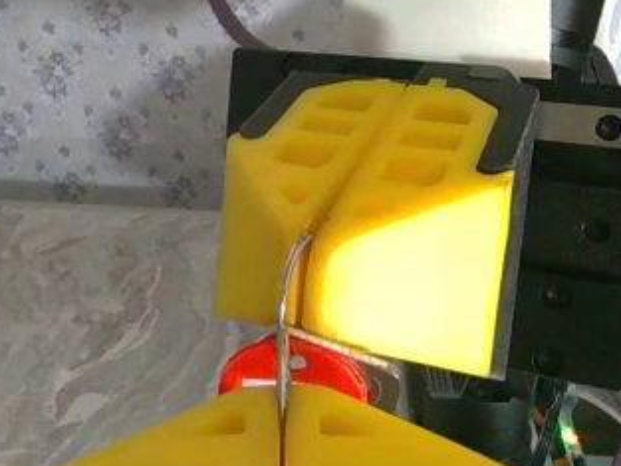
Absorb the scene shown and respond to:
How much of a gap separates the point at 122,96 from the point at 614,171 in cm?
62.1

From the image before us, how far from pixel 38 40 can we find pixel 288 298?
670 mm

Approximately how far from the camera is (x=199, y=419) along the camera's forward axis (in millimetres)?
83

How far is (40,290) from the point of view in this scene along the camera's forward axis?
0.61m

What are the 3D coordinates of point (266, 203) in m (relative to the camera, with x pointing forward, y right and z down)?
(0.116, -0.007, -0.005)

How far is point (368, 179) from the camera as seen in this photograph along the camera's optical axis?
0.12 meters

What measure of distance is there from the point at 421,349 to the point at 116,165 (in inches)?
27.35

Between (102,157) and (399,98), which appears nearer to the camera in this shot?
(399,98)

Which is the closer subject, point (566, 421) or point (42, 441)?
point (42, 441)

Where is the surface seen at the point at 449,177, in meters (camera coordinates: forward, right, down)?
(0.122, 0.021, -0.009)

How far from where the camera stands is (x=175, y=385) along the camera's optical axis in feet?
1.76

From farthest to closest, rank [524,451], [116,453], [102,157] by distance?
[102,157]
[524,451]
[116,453]

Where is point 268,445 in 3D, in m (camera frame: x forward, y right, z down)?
(0.078, -0.004, 0.020)

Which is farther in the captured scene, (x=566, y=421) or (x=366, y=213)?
(x=566, y=421)

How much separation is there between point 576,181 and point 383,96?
0.172ft

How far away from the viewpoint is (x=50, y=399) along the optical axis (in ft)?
1.70

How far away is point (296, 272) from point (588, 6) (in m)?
0.19

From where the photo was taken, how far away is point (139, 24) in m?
0.69

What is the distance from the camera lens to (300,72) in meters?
0.17

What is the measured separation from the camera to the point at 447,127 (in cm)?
13.9

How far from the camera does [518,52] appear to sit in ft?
0.76

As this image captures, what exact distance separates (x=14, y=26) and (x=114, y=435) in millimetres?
402

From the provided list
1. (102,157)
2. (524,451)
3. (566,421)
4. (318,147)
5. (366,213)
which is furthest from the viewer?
(102,157)
